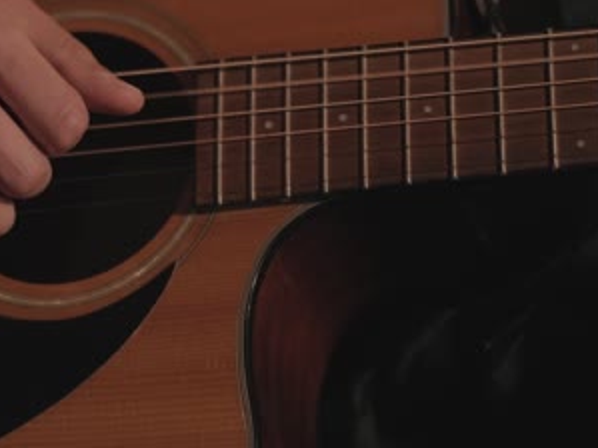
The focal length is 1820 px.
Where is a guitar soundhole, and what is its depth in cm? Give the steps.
Pixel: (103, 185)
Edge pixels: (35, 281), (177, 79)
Apparent size = √((177 - 35)² + (281 - 79)²) = 247 px
Real size ≈ 9.6 cm
Depth = focal length · real size / apparent size = 1820 · 9.6 / 247 = 70.7 cm
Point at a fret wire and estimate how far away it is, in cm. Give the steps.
Pixel: (289, 129)
Edge pixels: (289, 53), (289, 195)
Apparent size = 195 - 53 = 142 px
Real size ≈ 5.2 cm
Depth = focal length · real size / apparent size = 1820 · 5.2 / 142 = 66.6 cm
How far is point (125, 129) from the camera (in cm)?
70.9
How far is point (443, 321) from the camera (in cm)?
69.0
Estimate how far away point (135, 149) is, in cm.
69.4
